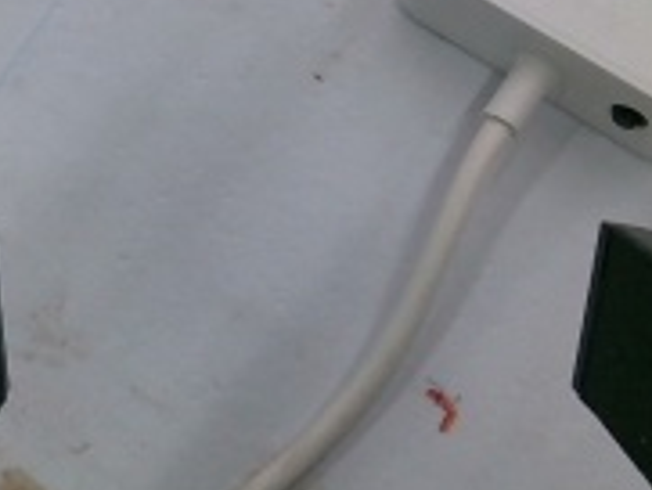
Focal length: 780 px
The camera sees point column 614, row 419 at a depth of 11.0 cm.
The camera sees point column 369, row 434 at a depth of 20.2 cm.
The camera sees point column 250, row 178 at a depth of 21.2 cm.
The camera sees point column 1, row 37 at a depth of 21.7 cm.
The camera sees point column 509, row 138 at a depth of 20.0 cm.
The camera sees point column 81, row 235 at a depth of 20.9 cm.
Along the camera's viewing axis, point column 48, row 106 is 21.4 cm out.
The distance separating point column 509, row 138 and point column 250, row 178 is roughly 6.7 cm.
